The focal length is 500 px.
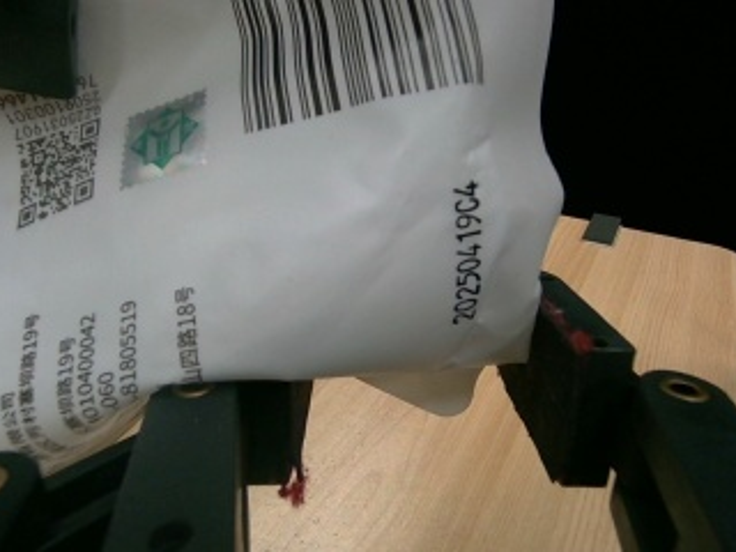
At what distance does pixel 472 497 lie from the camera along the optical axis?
19.4 centimetres

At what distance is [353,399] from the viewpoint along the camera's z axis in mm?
240

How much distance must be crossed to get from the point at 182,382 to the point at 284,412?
0.047 feet

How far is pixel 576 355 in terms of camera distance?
2.67 inches

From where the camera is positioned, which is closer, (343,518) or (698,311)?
(343,518)

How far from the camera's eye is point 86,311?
6.5cm

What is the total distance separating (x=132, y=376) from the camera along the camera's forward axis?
0.063m

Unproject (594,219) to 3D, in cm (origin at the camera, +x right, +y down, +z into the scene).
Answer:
(17.0, -4.2, 37.8)

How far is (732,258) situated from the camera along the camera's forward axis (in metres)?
0.330

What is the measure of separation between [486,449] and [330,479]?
0.220 ft

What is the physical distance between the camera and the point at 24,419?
6.6 centimetres

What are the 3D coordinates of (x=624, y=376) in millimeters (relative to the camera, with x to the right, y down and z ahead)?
(35, 14, 68)

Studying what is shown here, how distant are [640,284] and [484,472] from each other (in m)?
0.177

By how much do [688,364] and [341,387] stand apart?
174 millimetres

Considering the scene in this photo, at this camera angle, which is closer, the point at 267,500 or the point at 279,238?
the point at 279,238

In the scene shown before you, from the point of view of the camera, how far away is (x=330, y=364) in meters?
0.063

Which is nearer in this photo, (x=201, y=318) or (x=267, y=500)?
(x=201, y=318)

